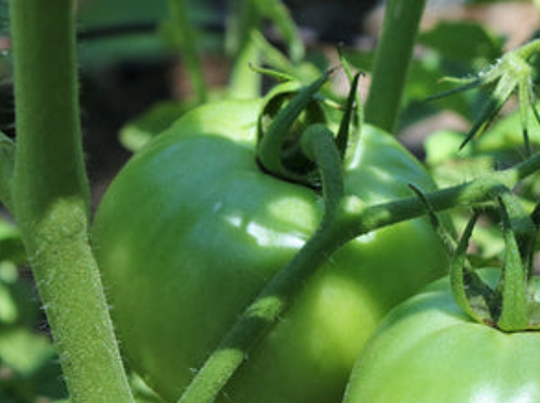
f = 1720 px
Distance from camera to the blurred leaf at <513, 137>: does it exceed 20 cm?
Answer: Yep
depth from camera for the tomato calyx at <518, 273>
(in cm) Number only.
Answer: 32.5
Depth estimate for the spot at pixel <128, 207>, please. (in cm) Number only.
Answer: 36.3
Check whether the distance from the camera to the green tomato at <229, 256> exceeds 70 cm.
Answer: Nope
How distant is the green tomato at <229, 256> from the tomato calyx at <518, 273> in cm? Number only.
Answer: 6.3
What's the camera depth reading for the spot at pixel <148, 348> in cm? Number only.
Answer: 36.0
Estimate the camera's range to the spot at pixel <80, 253>. (in cm) Number only.
Answer: 33.2
Estimate depth: the spot at pixel <45, 113>. (in cm) Number only.
Answer: 31.4
